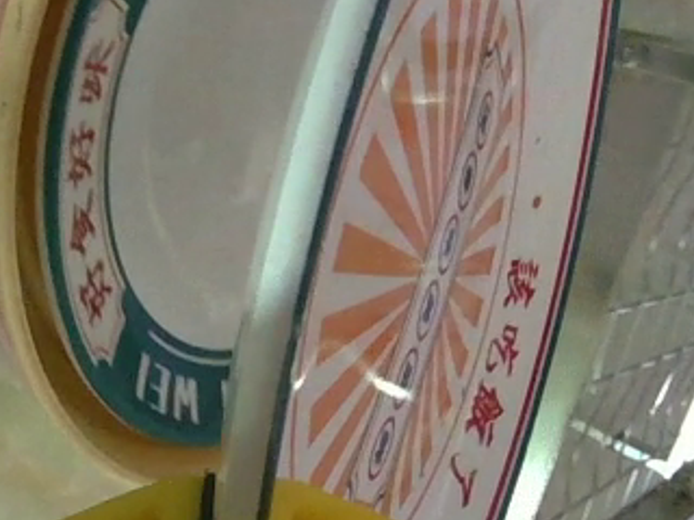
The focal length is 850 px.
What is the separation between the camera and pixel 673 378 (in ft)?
1.906

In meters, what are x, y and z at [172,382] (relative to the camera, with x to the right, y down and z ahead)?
(-0.043, 0.030, 0.206)

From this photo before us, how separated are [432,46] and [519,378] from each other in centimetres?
11.0

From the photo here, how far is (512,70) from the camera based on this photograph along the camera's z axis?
166mm

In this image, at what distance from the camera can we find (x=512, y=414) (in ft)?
0.700

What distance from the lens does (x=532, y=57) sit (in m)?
0.172

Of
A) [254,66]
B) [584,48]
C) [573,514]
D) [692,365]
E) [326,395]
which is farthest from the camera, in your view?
[692,365]

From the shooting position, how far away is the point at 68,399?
16.5cm

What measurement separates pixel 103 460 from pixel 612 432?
40.9 cm

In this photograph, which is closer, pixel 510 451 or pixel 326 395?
pixel 326 395

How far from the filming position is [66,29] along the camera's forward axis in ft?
0.448

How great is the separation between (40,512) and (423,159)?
0.526 feet

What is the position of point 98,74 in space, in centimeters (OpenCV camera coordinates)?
(-4.7, -3.5, 15.5)

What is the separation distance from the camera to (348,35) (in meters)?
0.064

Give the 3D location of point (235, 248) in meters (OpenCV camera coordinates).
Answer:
(-0.031, -0.003, 0.232)

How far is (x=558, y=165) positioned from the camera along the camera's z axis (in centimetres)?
20.5

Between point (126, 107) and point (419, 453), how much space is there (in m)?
0.093

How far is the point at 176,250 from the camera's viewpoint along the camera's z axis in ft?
0.683

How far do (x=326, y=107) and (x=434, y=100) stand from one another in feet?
0.240

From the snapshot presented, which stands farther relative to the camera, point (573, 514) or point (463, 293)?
point (573, 514)

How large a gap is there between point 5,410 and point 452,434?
0.109 meters

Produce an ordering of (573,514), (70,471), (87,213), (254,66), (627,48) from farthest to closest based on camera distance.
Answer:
(573,514), (627,48), (70,471), (254,66), (87,213)

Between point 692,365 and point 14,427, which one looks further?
point 692,365
